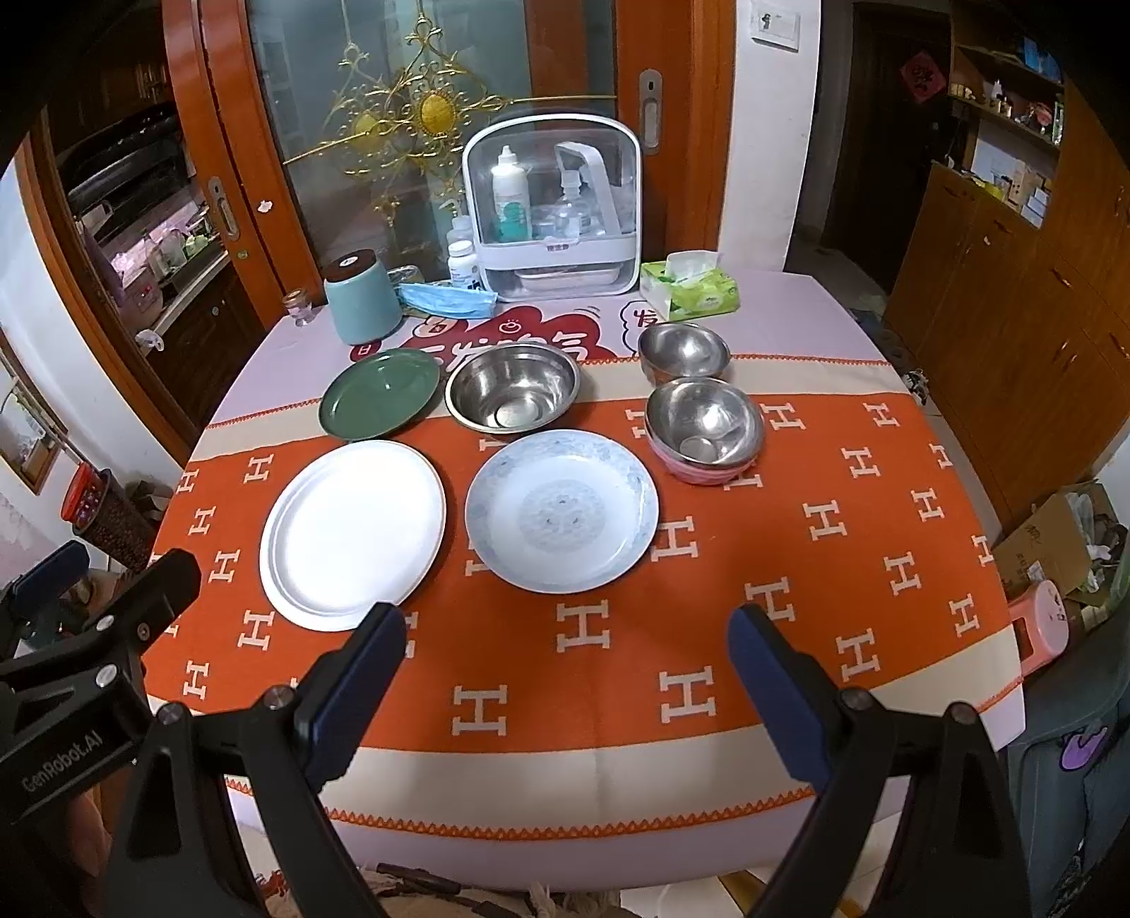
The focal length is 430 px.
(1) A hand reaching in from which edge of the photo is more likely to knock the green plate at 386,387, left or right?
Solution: left
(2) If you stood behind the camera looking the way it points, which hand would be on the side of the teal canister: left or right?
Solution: left
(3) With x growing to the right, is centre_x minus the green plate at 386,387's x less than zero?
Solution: no
